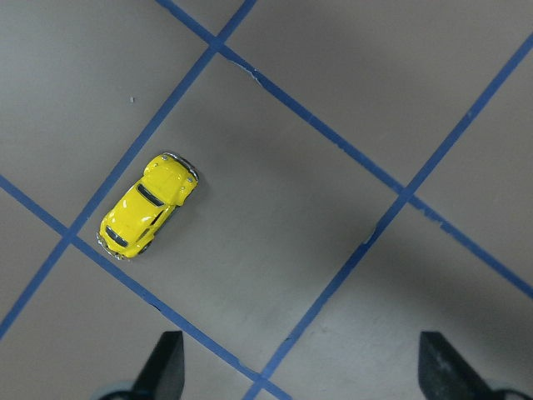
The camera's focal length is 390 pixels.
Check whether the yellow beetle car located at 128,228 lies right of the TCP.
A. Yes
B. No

B.

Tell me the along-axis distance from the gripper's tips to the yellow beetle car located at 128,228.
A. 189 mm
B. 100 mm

A.

